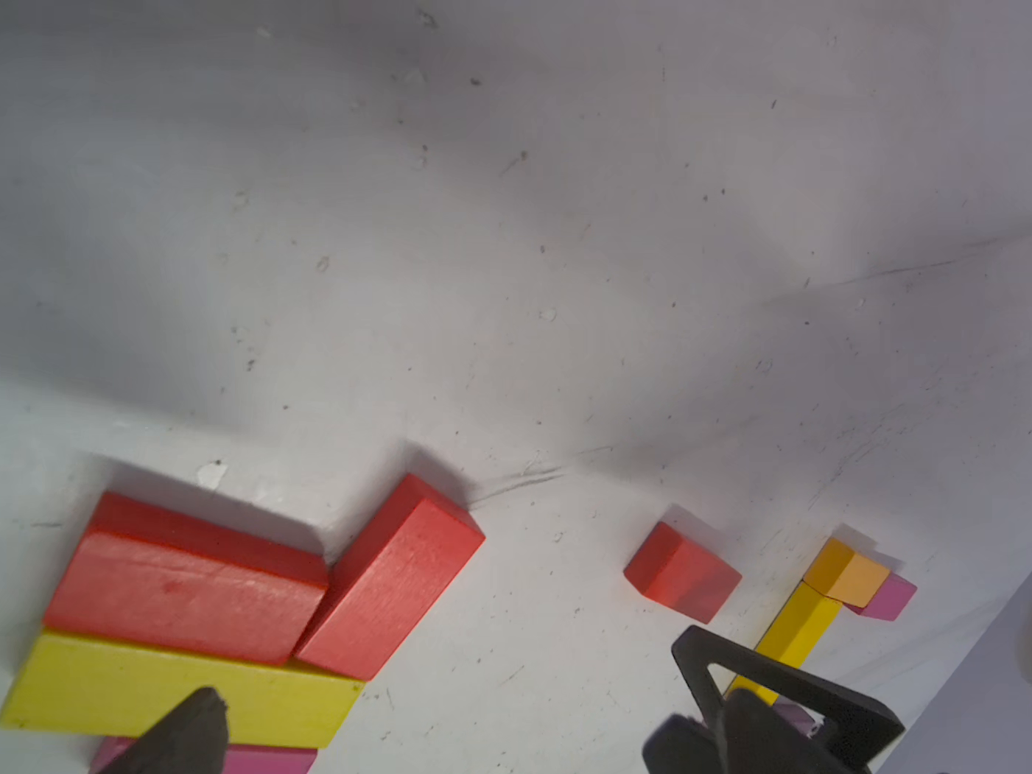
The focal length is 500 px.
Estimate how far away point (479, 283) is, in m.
0.142
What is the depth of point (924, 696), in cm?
52.7
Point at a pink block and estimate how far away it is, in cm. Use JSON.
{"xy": [895, 593], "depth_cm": 33.2}
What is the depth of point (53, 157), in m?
0.096
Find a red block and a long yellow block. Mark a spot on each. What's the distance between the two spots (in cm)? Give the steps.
Red block: pixel (418, 541), depth ~ 15.0 cm
Long yellow block: pixel (89, 685), depth ~ 12.6 cm
Gap in the image plane ~ 8.6 cm
Depth gap = 15.0 - 12.6 = 2.4 cm
Straight-line distance = sqrt(gap in the image plane**2 + depth gap**2) = sqrt(8.6**2 + 2.4**2) = 8.9 cm
